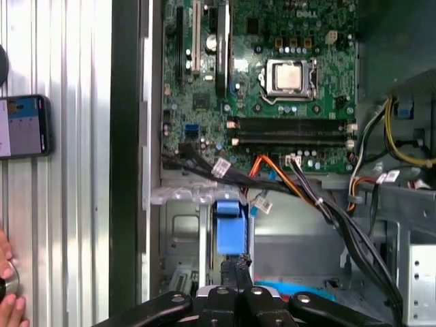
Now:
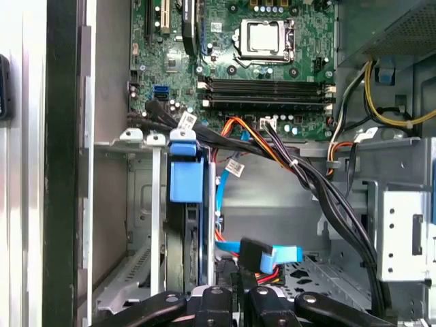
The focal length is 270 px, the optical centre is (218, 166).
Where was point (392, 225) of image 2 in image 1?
[416, 275]
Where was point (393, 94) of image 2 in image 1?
[411, 127]
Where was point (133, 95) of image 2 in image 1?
[166, 133]
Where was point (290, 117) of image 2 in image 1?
[313, 153]
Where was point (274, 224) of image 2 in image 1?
[296, 251]
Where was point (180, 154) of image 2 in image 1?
[225, 213]
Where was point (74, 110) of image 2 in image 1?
[135, 179]
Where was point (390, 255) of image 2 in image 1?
[415, 303]
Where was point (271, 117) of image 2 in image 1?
[296, 154]
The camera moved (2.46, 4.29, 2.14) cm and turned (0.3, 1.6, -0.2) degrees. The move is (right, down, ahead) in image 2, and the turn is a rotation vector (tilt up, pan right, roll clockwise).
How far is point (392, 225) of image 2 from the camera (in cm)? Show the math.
Same point in image 1: (416, 275)
Lens distortion: small
Without the rotation = (416, 275) rotated by (-0.3, -1.6, 0.2) degrees = (405, 275)
Disparity in y = 275 - 225 = 50 px
Pixels from centre = 275 - 166 = 109 px
Depth = (focal length × move down - pixels from centre × move ahead) / disparity = (270 × 4.29 - 109 × 2.14) / 50 = (1158.3 - 233.26) / 50 = 925.04 / 50 = 18.5 cm
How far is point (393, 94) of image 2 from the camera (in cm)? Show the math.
Same point in image 1: (411, 127)
Lens distortion: small
Without the rotation = (411, 127) rotated by (-0.3, -1.6, 0.2) degrees = (400, 130)
Disparity in y = 130 - 94 = 36 px
Pixels from centre = 130 - 166 = -36 px
Depth = (focal length × move down - pixels from centre × move ahead) / disparity = (270 × 4.29 - (-36) × 2.14) / 36 = (1158.3 - (-77.04)) / 36 = 1235.34 / 36 = 34.3 cm
